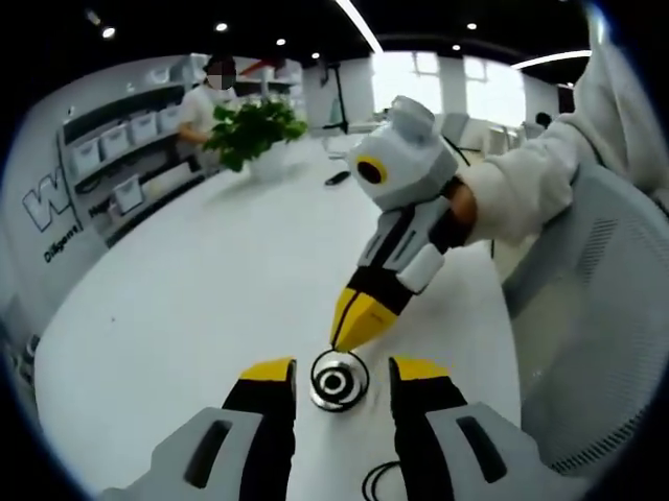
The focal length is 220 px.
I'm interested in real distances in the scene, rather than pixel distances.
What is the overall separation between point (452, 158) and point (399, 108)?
0.056 meters

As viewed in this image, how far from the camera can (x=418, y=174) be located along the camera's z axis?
0.140 m

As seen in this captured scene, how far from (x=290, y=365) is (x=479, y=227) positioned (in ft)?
0.586

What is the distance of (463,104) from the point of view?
347.3cm

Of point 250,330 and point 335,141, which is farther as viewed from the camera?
point 335,141

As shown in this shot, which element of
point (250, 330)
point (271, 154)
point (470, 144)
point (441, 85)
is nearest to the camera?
point (250, 330)

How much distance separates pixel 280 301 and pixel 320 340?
0.077 metres

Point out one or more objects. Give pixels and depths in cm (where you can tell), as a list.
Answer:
- grey mesh chair (597, 314)
- potted plant (255, 130): 56.3 cm

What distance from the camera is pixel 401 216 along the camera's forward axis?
0.180m

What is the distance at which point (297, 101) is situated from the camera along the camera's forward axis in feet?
11.192

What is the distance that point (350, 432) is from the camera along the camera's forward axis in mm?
130

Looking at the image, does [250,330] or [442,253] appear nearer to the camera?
[442,253]

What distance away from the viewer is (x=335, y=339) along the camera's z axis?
15.7 cm

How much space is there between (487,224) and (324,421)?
0.213 m

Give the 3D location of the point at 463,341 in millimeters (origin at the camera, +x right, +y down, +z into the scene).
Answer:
(119, 82, 178)

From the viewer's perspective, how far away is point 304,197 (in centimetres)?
51.6

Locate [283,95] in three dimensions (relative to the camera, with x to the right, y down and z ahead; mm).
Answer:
(-972, -2818, 3069)

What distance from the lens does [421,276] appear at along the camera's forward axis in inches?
5.46
